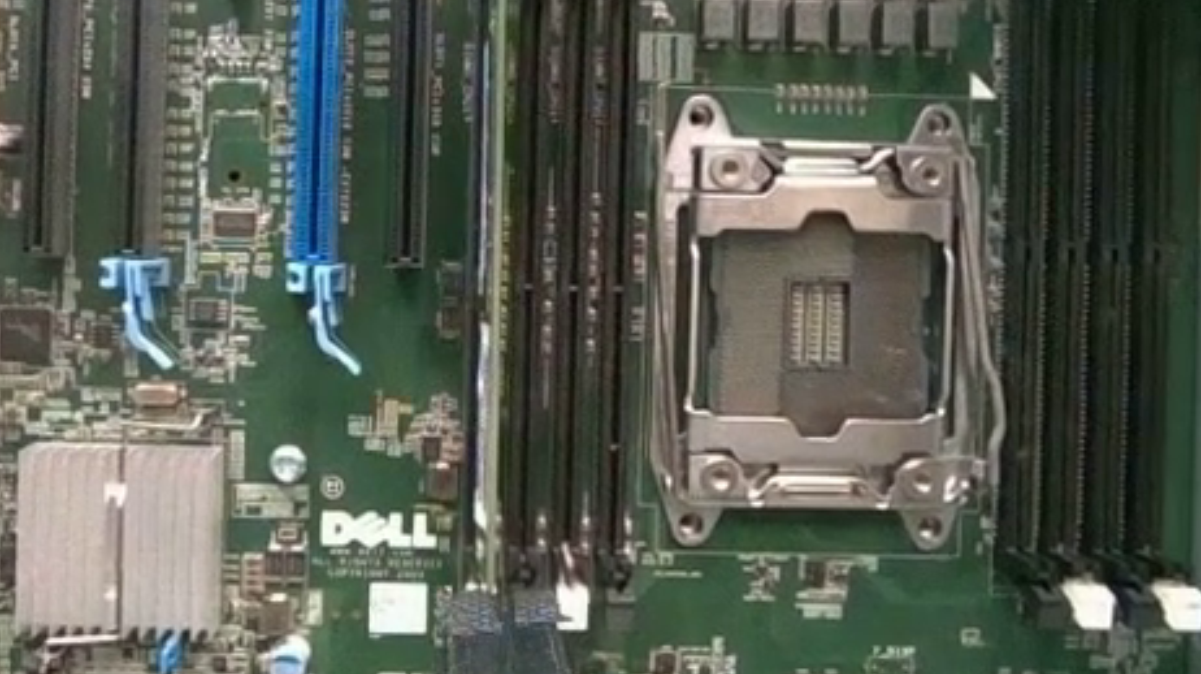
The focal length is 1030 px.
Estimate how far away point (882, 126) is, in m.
0.237
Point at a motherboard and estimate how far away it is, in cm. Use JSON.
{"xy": [334, 175], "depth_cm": 23.1}
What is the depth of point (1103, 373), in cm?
23.3
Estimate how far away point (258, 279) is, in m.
0.235
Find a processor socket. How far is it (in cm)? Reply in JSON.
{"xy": [820, 344], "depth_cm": 23.5}
